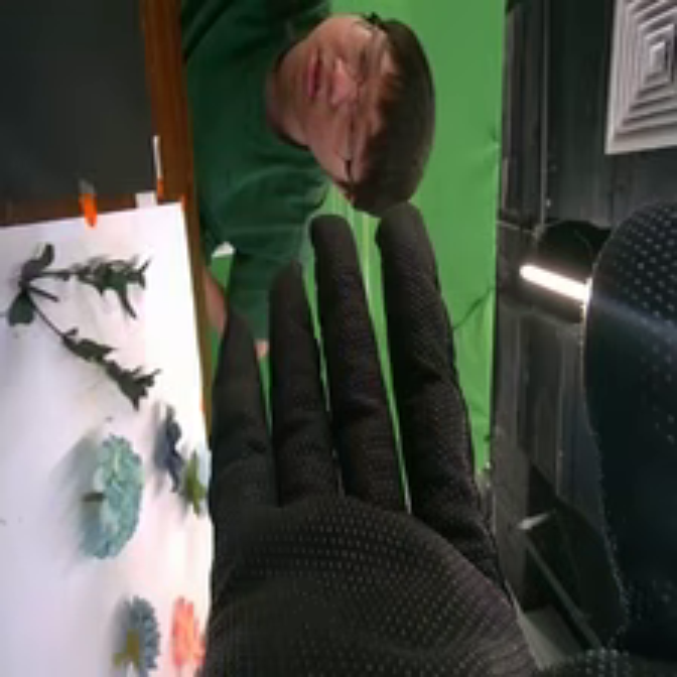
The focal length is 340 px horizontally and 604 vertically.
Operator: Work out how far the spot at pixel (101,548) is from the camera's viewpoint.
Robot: Roughly 214 millimeters.
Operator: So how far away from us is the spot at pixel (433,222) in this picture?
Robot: I'd estimate 1523 millimeters.
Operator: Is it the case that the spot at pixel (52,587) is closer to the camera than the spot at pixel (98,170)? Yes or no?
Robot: yes
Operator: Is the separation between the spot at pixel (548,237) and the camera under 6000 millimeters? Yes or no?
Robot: yes
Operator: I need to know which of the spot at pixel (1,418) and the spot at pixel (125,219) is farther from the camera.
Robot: The farther one is the spot at pixel (125,219).
